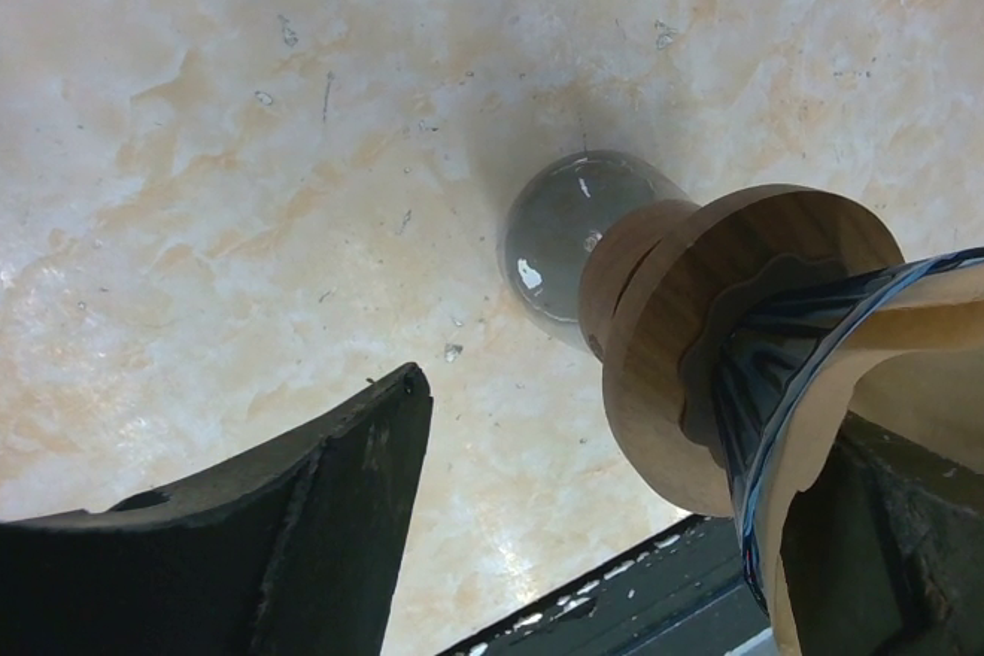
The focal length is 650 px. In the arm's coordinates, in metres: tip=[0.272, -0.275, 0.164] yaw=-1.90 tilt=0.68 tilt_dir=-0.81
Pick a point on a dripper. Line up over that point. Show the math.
Dripper: at (761, 373)
Where the gripper would land: (471, 253)
Gap right in the image ~ 0.032 m
Gap up in the image ~ 0.006 m (measured in the arm's xy plane; from this camera angle, the point appears below the landing spot)
Image right, in the arm's axes = (cos(yaw), sin(yaw)) = (cos(-1.90), sin(-1.90)) = (-0.323, -0.946)
Image up, in the arm's axes = (-sin(yaw), cos(yaw)) = (0.946, -0.323)
Move = gap right * image right + gap up * image up = 0.032 * (-0.323, -0.946) + 0.006 * (0.946, -0.323) = (-0.005, -0.032) m
Goal = tip + move = (0.272, -0.275) + (-0.005, -0.032) = (0.267, -0.307) m
Distance to move = sqrt((-0.005)**2 + (-0.032)**2) = 0.032 m
Already lined up (within 0.02 m)? 0.032 >= 0.02, so no
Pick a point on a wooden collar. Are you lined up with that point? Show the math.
Wooden collar: at (677, 313)
Where the gripper would land: (471, 253)
Gap right in the image ~ 0.026 m
Gap up in the image ~ 0.011 m (measured in the arm's xy plane; from this camera angle, the point appears below the landing spot)
Image right, in the arm's axes = (cos(yaw), sin(yaw)) = (cos(-1.90), sin(-1.90)) = (-0.323, -0.946)
Image up, in the arm's axes = (-sin(yaw), cos(yaw)) = (0.946, -0.323)
Move = gap right * image right + gap up * image up = 0.026 * (-0.323, -0.946) + 0.011 * (0.946, -0.323) = (0.002, -0.028) m
Goal = tip + move = (0.272, -0.275) + (0.002, -0.028) = (0.274, -0.303) m
Distance to move = sqrt(0.002**2 + (-0.028)**2) = 0.028 m
Lined up (within 0.02 m)? 0.028 >= 0.02, so no
